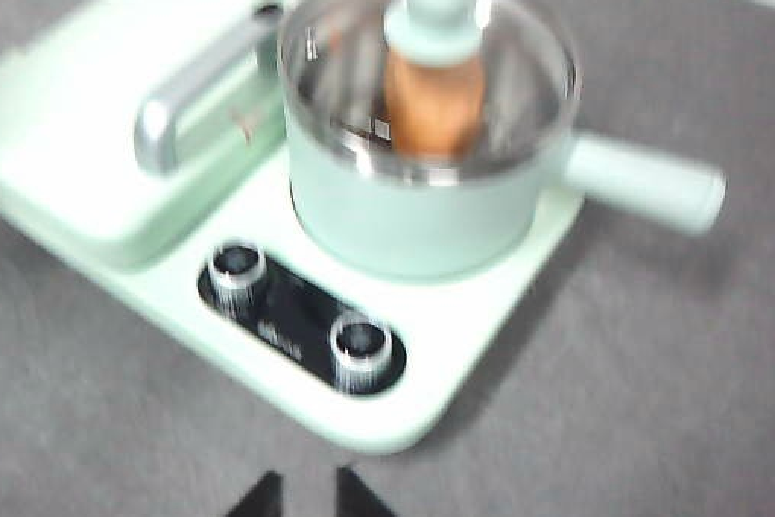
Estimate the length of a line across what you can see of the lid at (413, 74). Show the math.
Real size ≈ 15.3 cm
Opposite edges: (281, 73), (577, 77)
Apparent size = sqrt((577 - 281)^2 + (77 - 73)^2) = 296 px
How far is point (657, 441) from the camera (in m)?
0.403
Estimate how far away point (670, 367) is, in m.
0.428
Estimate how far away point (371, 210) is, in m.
0.351
